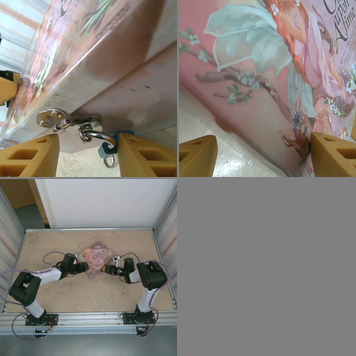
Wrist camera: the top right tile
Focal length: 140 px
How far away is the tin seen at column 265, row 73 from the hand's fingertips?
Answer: My estimate: 4.8cm.
